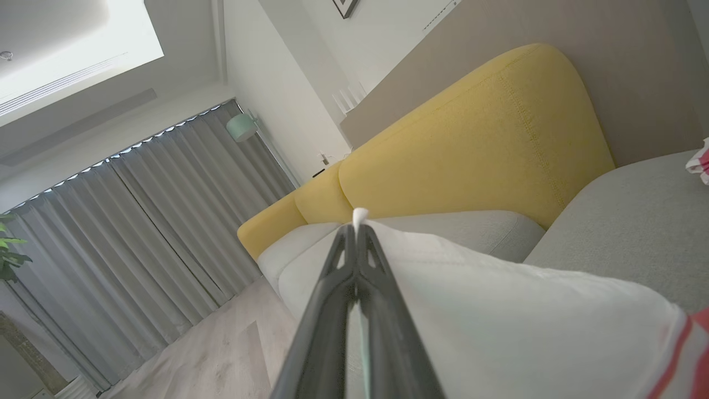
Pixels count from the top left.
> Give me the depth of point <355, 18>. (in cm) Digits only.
150.7
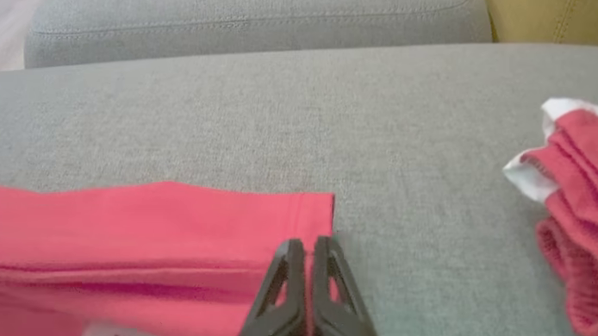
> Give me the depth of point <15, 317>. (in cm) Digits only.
14.5
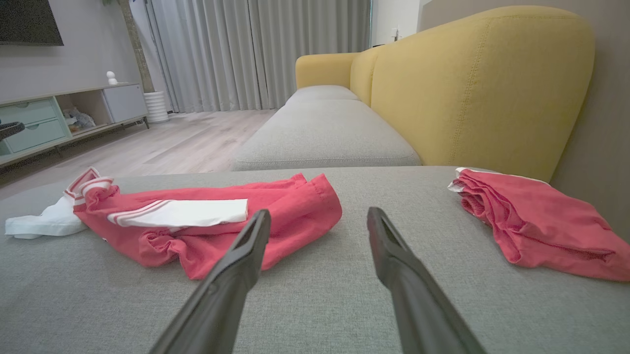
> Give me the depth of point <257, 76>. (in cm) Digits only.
340.4
